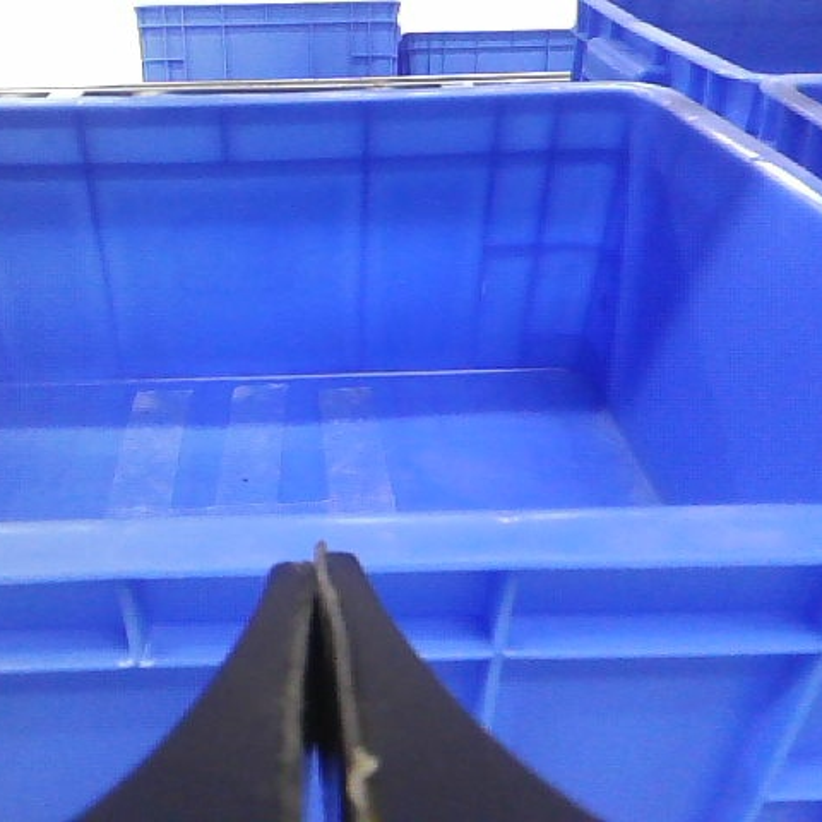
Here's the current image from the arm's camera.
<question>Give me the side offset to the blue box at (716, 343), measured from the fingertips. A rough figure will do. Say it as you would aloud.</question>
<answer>Right by sixteen centimetres</answer>
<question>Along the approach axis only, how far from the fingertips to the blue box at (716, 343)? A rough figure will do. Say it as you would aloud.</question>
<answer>Twenty-one centimetres</answer>
